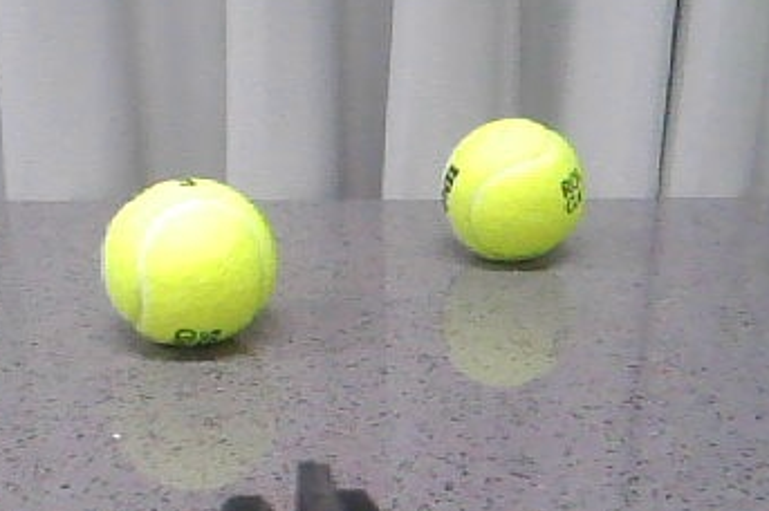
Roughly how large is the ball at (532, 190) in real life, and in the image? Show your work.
Actual size: about 6.8 cm
Edge pixels: (442, 190), (584, 190)
Size in the image = 584 - 442 = 142 px
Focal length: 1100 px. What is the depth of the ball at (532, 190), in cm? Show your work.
Depth = focal length * actual size / size in the image = 1100 * 6.8 / 142 = 52.7 cm
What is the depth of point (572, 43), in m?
0.651
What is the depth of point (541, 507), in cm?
33.0
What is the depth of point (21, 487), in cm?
35.1
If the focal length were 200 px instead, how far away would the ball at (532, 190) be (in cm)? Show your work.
Depth = focal length * actual size / size in the image = 200 * 6.8 / 142 = 9.6 cm
